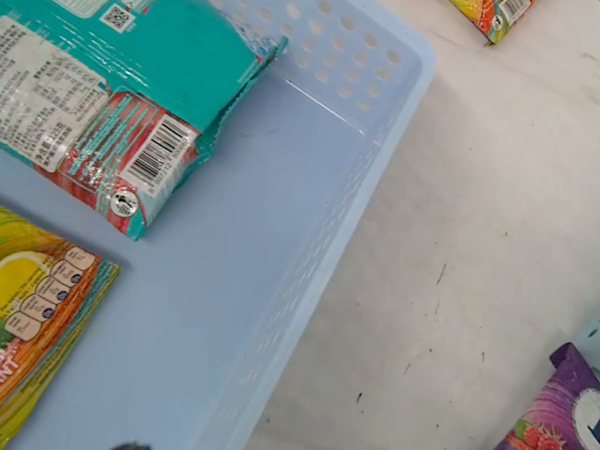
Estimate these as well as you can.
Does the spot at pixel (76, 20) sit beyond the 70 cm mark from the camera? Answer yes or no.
No.
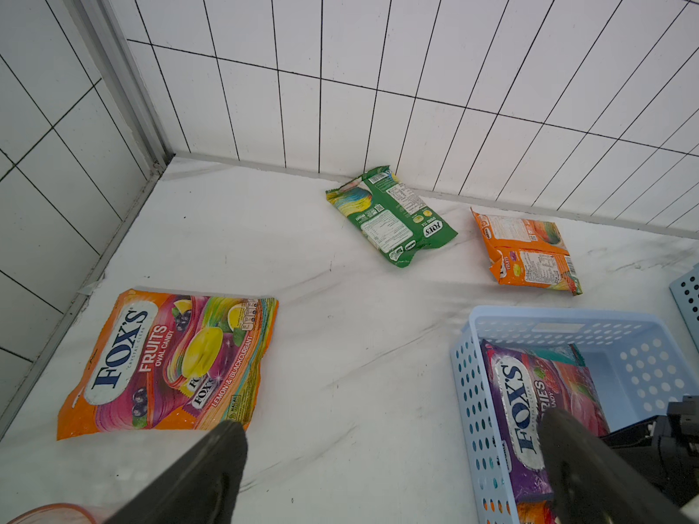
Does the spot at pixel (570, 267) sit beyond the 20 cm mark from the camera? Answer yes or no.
Yes.
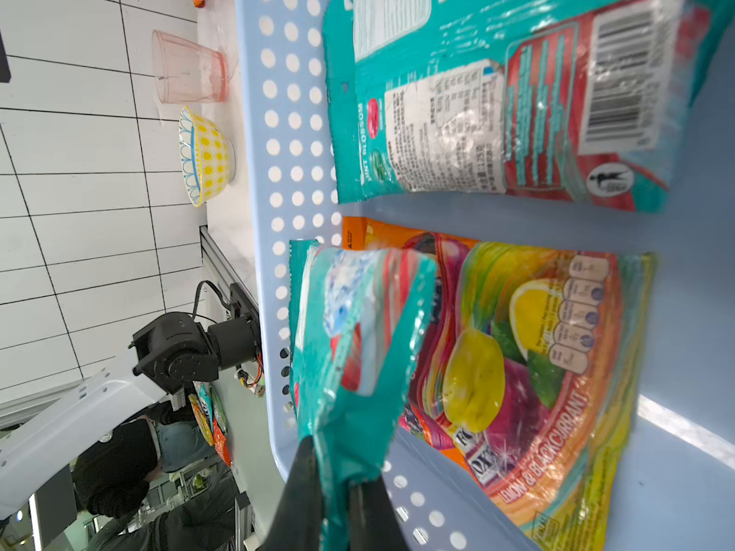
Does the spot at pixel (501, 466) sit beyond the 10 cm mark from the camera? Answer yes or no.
Yes.
